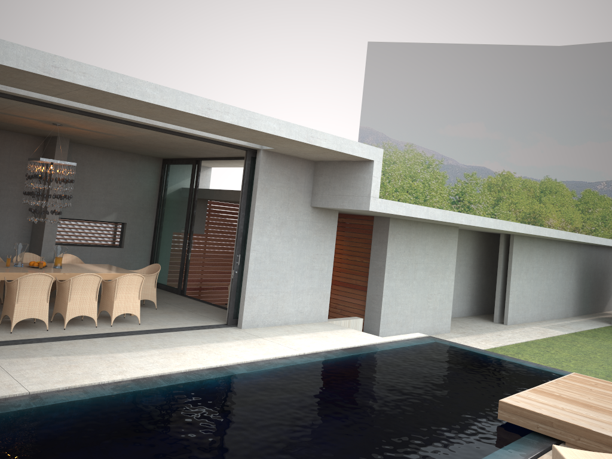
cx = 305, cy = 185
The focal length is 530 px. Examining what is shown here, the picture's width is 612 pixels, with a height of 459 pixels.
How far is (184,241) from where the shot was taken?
12.5m

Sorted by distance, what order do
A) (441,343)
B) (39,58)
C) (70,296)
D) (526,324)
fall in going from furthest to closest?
1. (526,324)
2. (441,343)
3. (70,296)
4. (39,58)

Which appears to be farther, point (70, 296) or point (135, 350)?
point (70, 296)

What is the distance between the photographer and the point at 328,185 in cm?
1037

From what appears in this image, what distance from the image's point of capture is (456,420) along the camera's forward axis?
5902mm

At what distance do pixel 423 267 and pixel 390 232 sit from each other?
5.82 ft

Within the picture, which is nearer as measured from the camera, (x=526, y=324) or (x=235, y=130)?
(x=235, y=130)

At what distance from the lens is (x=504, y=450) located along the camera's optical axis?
518 cm

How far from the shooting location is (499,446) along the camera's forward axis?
5.27m

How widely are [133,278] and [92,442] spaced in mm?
4461

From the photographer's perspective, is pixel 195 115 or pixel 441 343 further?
pixel 441 343

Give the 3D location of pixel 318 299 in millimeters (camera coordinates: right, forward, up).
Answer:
(252, 10869, -2358)

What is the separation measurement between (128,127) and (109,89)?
2661 mm

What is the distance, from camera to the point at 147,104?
662 cm

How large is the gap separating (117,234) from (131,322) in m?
4.50

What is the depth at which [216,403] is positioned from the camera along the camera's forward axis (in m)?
5.64

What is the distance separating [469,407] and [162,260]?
871 cm

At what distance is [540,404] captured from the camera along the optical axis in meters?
5.98

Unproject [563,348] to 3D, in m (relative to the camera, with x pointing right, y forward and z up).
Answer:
(7.02, 14.37, -4.43)

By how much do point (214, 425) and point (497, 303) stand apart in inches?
576

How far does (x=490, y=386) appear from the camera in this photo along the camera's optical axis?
24.5 feet

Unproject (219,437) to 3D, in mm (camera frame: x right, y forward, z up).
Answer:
(-788, 4786, -2289)

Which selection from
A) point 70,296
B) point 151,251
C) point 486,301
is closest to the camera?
point 70,296
